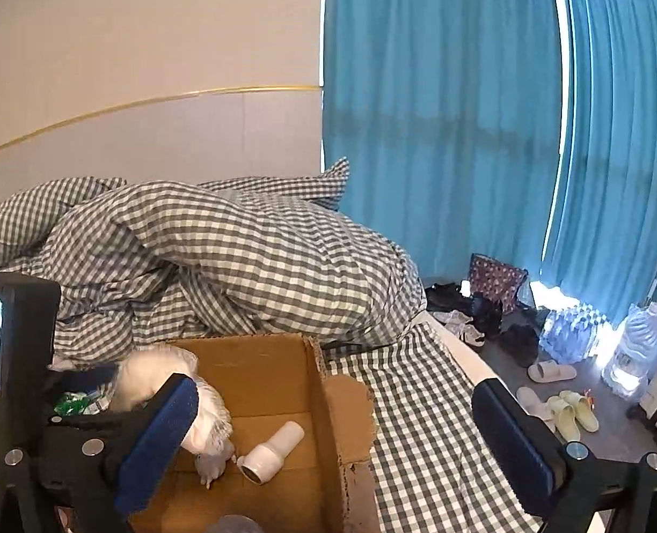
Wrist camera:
depth from camera for the heaped quilt at (x=208, y=266)

43.1 centimeters

Estimate the distance between the camera and the tube at (x=272, y=451).

36.1 centimeters

How do the bed at (x=423, y=459) and the cardboard box at (x=283, y=384) compare, which is closer to the camera?

the bed

When you look at this photo, can you tell me which of the two, the blue curtains at (x=444, y=110) or point (x=205, y=69), is positioned farther away from the camera that took it?

the blue curtains at (x=444, y=110)

How much distance separates the camera from point (x=428, y=417)?

44.3 centimeters

